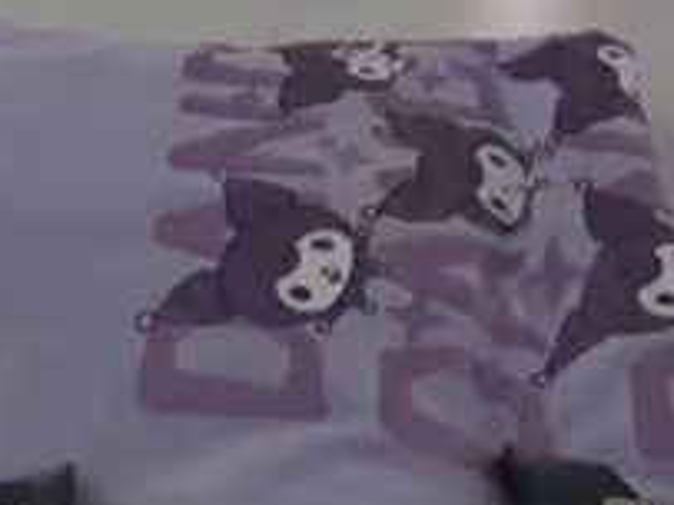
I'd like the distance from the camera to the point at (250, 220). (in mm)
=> 269 mm
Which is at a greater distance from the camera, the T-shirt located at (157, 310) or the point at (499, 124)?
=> the point at (499, 124)
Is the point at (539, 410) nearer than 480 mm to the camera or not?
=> yes
